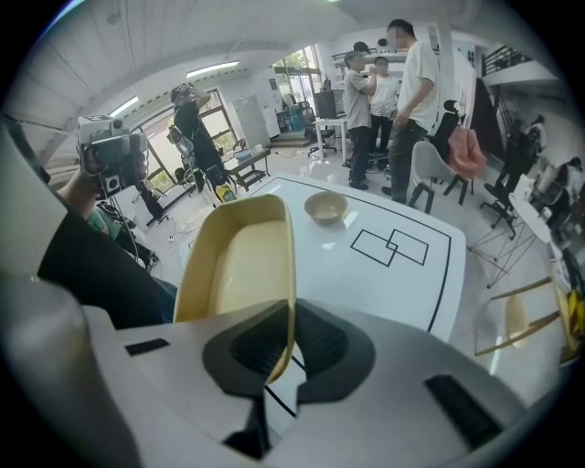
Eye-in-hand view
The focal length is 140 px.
From the camera's point of view, is the point at (276, 134) or the point at (320, 215) farther away?
Answer:
The point at (276, 134)
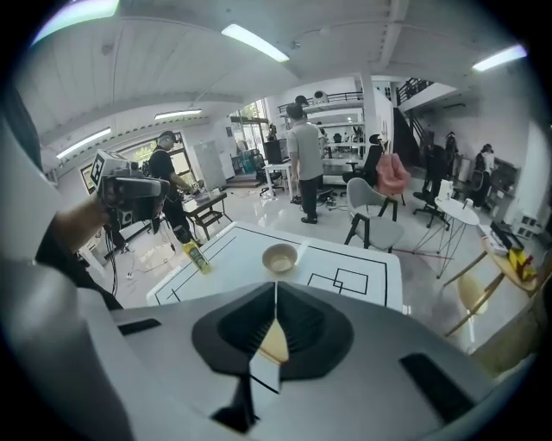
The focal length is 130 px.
From the camera's point of view, is the point at (228, 164) or the yellow bottle near (197, 257) farther away?
Answer:
The point at (228, 164)
